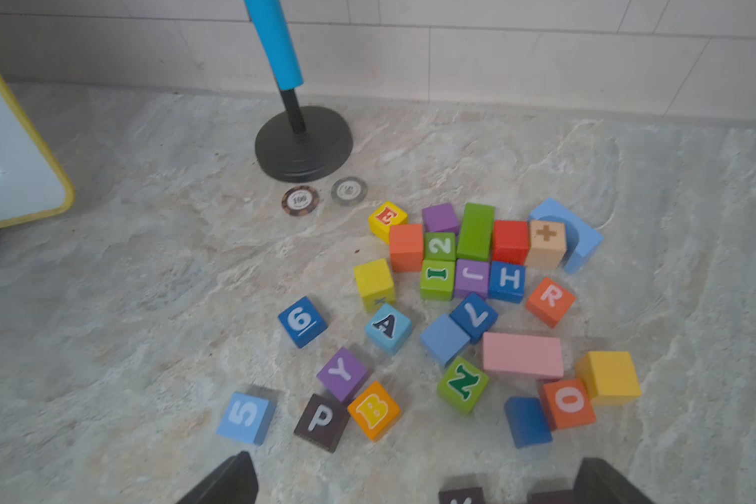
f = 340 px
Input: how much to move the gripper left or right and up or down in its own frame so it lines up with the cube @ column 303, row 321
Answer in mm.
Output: left 97 millimetres, then down 71 millimetres
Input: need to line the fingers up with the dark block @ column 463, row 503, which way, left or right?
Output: right
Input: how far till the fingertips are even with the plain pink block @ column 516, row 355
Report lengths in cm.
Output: 15.2 centimetres
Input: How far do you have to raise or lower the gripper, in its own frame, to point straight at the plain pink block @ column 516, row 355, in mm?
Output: down 80 millimetres
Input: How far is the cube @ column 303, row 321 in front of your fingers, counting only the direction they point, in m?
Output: 0.182 metres
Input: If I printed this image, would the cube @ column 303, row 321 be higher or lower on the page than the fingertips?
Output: higher
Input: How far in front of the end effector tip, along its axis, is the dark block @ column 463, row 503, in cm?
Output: 7.5 centimetres
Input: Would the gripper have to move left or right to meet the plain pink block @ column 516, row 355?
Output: right
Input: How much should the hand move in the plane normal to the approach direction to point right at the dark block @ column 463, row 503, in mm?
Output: right 32 millimetres, then down 132 millimetres
